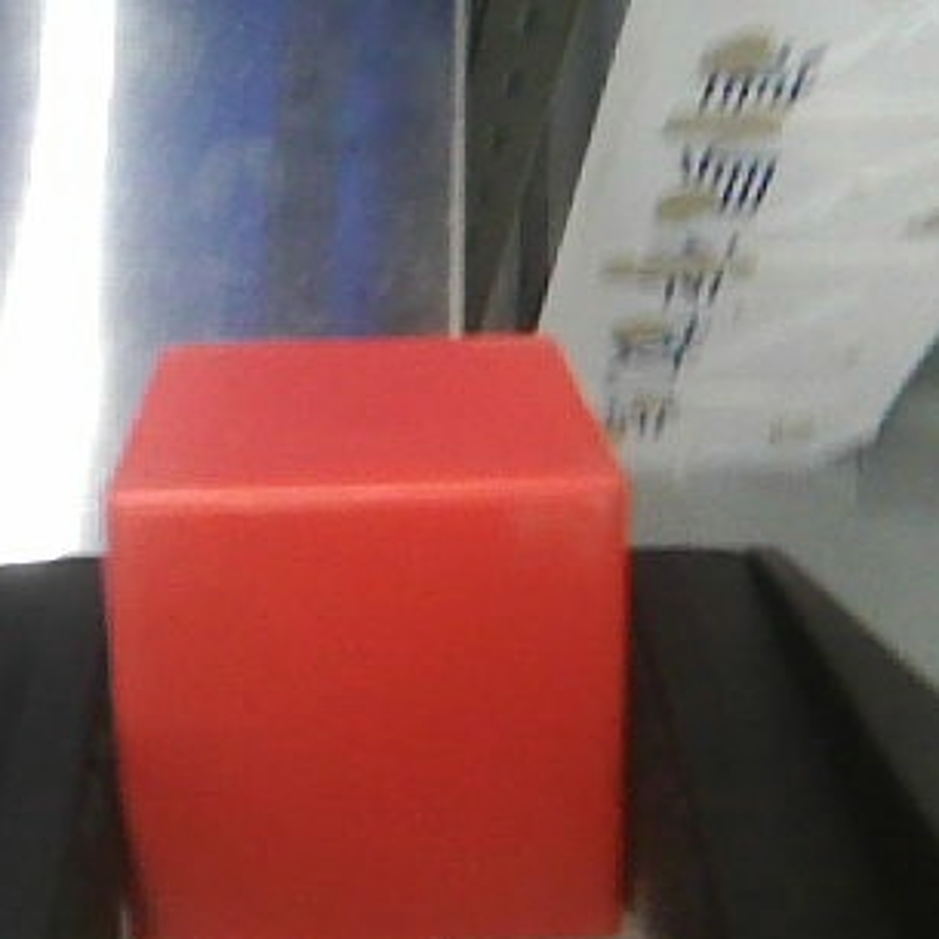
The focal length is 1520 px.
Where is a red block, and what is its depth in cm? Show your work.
Pixel: (370, 555)
Edges: (112, 644), (626, 644)
Span in the image = 626 - 112 = 514 px
Physical span ≈ 3.3 cm
Depth = focal length * physical span / span in the image = 1520 * 3.3 / 514 = 9.8 cm
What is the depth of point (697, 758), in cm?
9.2
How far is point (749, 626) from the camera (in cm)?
10.5
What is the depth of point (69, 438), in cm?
30.9
